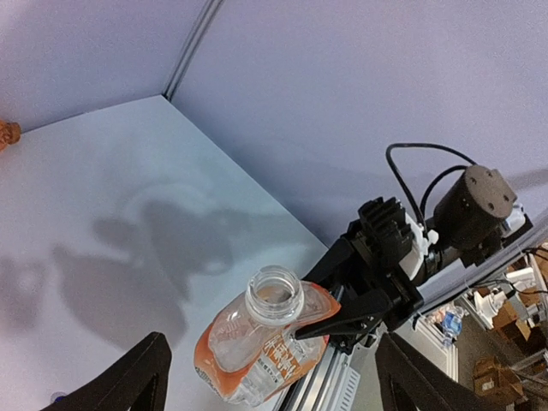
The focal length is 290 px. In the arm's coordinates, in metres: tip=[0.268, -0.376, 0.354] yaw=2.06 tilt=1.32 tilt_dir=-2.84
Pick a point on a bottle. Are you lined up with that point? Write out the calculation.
Bottle: at (248, 354)
Spot straight below the gripper: (116, 398)
Offset right in the picture ~ 0.030 m
Offset up in the picture ~ 0.020 m
Picture right, in the arm's axes = (cos(yaw), sin(yaw)) = (cos(2.06), sin(2.06)) = (-0.470, 0.883)
Picture up, in the arm's axes = (-sin(yaw), cos(yaw)) = (-0.883, -0.470)
Move = offset right * picture right + offset up * picture up = 0.030 * (-0.470, 0.883) + 0.020 * (-0.883, -0.470) = (-0.032, 0.017) m
Target = tip + move = (0.268, -0.376) + (-0.032, 0.017) = (0.236, -0.359) m
Length of the move = sqrt((-0.032)**2 + 0.017**2) = 0.036 m
Lined up (within 0.02 m)? 0.036 >= 0.02, so no
